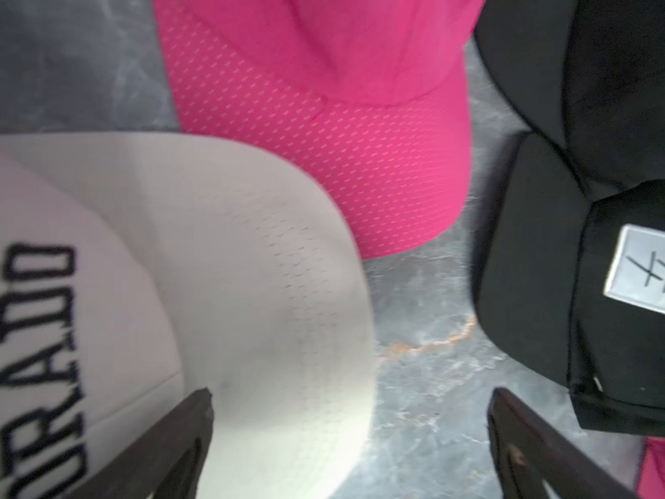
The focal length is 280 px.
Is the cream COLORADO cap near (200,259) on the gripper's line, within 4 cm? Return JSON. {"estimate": false}
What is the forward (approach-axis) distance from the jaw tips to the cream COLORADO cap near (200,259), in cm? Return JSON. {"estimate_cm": 3.2}
